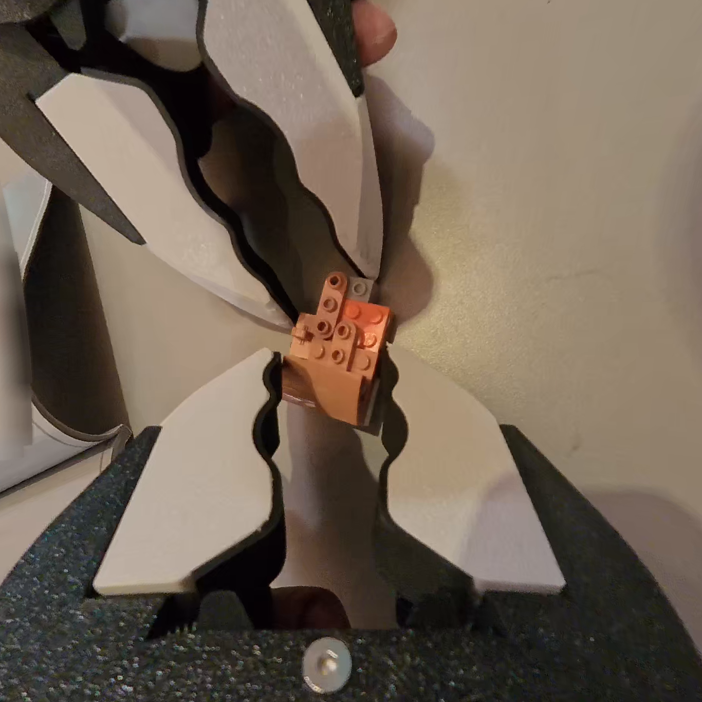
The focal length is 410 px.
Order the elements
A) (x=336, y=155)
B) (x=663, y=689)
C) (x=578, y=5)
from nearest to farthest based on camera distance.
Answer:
1. (x=663, y=689)
2. (x=336, y=155)
3. (x=578, y=5)

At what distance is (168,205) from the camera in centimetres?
12.1

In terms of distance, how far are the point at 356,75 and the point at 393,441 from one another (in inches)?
3.69

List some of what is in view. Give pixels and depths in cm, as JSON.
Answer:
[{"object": "pale tabletop", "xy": [586, 209], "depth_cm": 13.7}]

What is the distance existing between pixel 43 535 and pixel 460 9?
0.200 meters

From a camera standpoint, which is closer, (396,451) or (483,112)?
(396,451)

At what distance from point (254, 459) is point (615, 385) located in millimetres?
108

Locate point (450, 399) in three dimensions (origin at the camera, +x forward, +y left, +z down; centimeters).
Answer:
(10.2, -2.4, 1.2)

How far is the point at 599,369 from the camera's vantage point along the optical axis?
0.128 meters

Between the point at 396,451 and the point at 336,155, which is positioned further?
the point at 336,155

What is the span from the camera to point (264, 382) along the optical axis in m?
0.107

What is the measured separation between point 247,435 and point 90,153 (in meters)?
0.089

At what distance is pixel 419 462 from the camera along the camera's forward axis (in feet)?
0.272

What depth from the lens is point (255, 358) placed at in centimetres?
11.8

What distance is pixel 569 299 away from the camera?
0.440 ft

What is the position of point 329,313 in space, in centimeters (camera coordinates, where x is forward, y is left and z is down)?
(14.4, 0.8, -1.2)

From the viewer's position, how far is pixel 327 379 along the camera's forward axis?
13.7 centimetres

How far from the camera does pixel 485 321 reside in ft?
0.461
